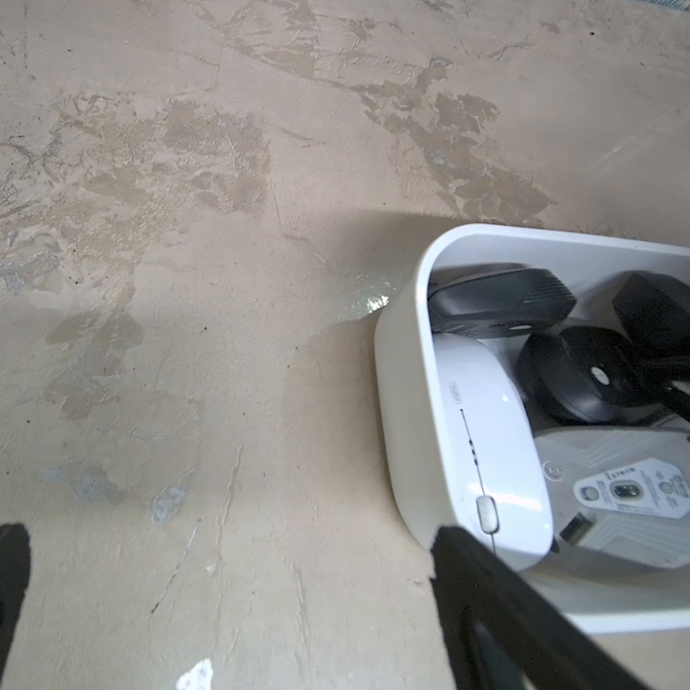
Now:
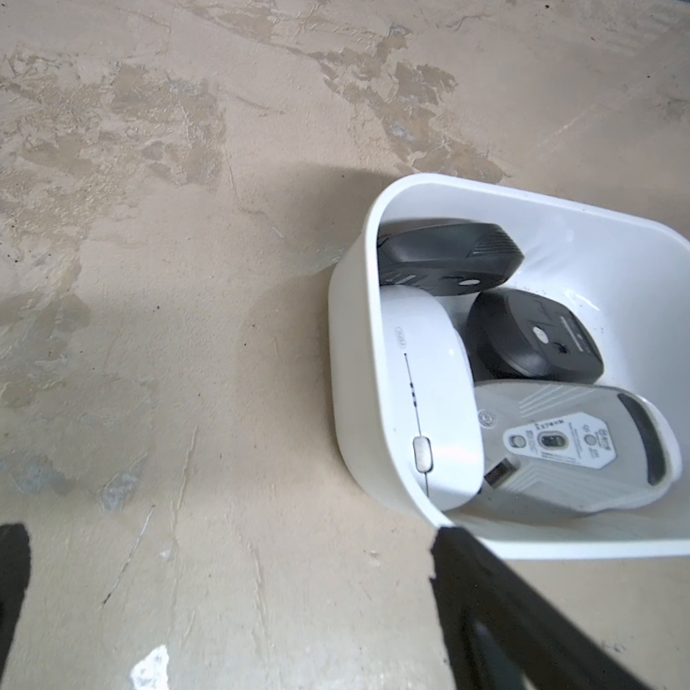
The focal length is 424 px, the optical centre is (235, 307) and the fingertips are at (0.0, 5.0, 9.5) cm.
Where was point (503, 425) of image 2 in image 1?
[572, 477]
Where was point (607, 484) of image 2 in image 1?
out of view
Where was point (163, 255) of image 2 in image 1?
[210, 279]
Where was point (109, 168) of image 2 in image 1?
[161, 197]
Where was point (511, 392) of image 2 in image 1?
[575, 441]
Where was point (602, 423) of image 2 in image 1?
[676, 469]
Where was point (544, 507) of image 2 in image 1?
[627, 565]
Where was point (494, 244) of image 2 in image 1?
[546, 291]
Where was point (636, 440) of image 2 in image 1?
out of view
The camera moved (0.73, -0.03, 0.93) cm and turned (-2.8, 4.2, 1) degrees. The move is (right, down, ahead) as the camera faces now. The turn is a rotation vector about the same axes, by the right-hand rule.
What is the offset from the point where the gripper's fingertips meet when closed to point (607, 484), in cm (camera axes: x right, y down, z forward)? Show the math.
In image 1: out of view, so can't triangulate
Depth by eye: about 19.7 cm
Right of the camera: about 17.4 cm
Down from the camera: about 7.8 cm
From the fingertips = (right, down, depth) - fingertips = (17.4, 7.8, 19.7) - (0.0, 5.0, 9.5) = (17.4, 2.8, 10.2) cm
Between the fingers? no
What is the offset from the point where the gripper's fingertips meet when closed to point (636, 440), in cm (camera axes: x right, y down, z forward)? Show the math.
In image 1: out of view, so can't triangulate
Depth by eye: about 20.0 cm
Right of the camera: about 19.1 cm
Down from the camera: about 5.9 cm
From the fingertips = (right, down, depth) - fingertips = (19.1, 5.9, 20.0) - (0.0, 5.0, 9.5) = (19.1, 0.9, 10.5) cm
Between the fingers? no
